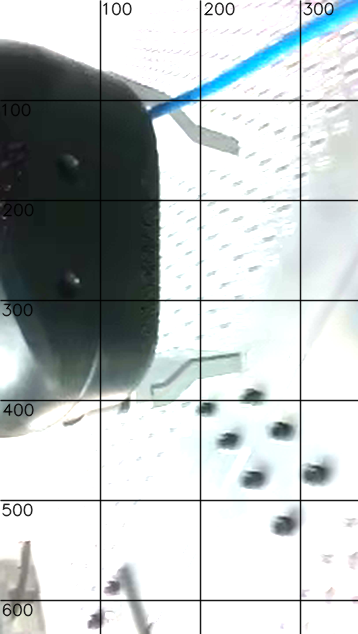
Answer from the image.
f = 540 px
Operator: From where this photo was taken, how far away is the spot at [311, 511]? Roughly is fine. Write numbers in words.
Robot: Twenty-four centimetres.
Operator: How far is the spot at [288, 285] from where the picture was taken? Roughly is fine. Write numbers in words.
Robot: Twenty-nine centimetres.
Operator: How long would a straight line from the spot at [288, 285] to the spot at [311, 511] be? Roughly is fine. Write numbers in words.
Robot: Eleven centimetres.
